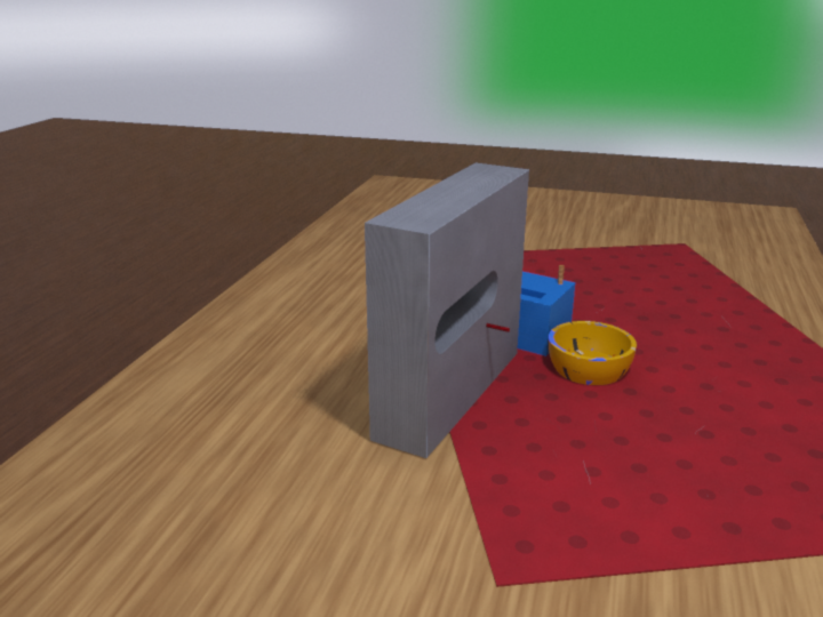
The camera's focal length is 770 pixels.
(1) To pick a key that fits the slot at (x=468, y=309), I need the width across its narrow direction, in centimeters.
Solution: around 4 cm
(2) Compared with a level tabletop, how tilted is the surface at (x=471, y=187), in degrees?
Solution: around 0 deg
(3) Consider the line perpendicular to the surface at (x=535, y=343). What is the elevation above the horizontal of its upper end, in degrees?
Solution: around 0 deg
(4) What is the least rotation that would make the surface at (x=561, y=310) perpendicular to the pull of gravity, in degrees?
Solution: around 90 deg
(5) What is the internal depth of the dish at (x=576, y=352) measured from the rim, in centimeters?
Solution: around 3 cm
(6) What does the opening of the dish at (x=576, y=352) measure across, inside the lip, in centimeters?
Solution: around 8 cm
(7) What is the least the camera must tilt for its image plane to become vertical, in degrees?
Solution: around 25 deg
